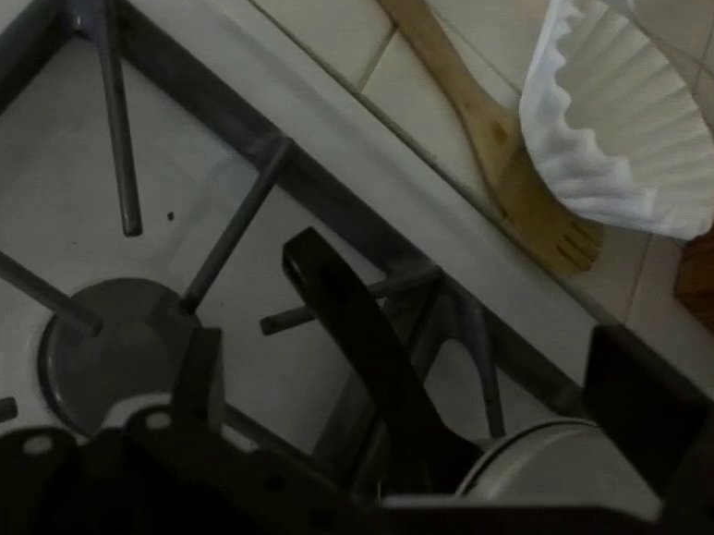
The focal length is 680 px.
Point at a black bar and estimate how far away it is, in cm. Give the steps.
Pixel: (267, 178)
Edge pixels: (187, 311), (288, 138)
Apparent size = sqrt((288 - 187)^2 + (311 - 138)^2) = 200 px
Actual size: about 9.2 cm
Distance from the camera = focal length * actual size / apparent size = 680 * 9.2 / 200 = 31.3 cm
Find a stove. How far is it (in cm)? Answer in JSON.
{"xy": [54, 232], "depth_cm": 27.7}
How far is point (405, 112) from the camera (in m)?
0.360
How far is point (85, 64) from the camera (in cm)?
29.0
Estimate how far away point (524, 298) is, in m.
0.382
